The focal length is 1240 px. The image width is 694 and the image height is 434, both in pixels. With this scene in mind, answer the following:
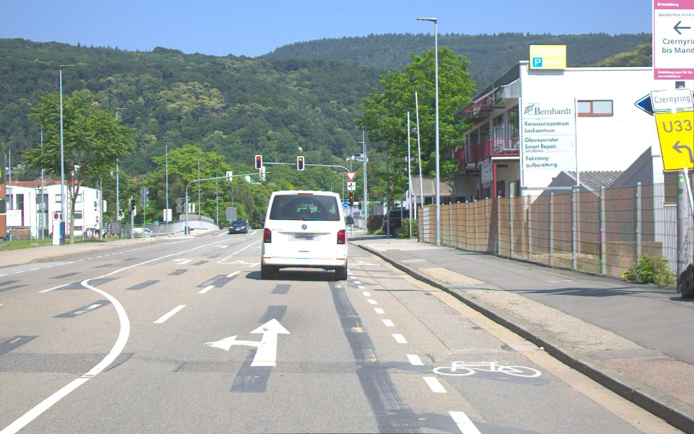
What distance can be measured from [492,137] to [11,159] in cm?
3203

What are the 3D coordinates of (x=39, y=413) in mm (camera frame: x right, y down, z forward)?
(-2373, 1552, 9626)

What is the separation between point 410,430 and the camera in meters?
9.00

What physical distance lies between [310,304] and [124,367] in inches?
349

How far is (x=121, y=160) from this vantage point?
72.0 metres

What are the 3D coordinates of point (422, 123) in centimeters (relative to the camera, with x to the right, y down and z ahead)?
(454, -516, 7200)

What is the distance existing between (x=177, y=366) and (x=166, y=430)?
402cm

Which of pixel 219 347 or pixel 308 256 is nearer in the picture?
pixel 219 347

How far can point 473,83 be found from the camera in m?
73.8

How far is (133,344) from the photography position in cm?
1471

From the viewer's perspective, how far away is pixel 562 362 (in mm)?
13046

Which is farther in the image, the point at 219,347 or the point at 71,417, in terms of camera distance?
the point at 219,347

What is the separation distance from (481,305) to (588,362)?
7785 mm

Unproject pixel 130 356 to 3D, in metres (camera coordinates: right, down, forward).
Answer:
(-2.35, 1.57, 13.58)

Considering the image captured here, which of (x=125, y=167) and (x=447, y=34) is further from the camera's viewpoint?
(x=125, y=167)

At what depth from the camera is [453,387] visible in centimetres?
1139

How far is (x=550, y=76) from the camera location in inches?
2523

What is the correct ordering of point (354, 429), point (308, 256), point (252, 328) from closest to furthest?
point (354, 429)
point (252, 328)
point (308, 256)

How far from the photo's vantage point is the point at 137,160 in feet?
238

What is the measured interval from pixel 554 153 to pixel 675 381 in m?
24.3

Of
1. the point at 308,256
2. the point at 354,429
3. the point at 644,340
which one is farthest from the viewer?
the point at 308,256

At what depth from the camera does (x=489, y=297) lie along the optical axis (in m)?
21.8

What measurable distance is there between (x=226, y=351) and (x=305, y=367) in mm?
1625
